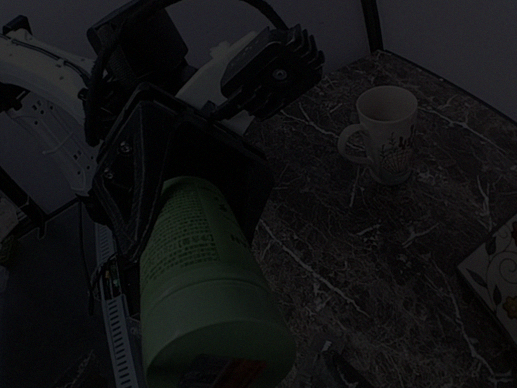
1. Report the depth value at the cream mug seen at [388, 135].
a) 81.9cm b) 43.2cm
b
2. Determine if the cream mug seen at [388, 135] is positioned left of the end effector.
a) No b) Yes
a
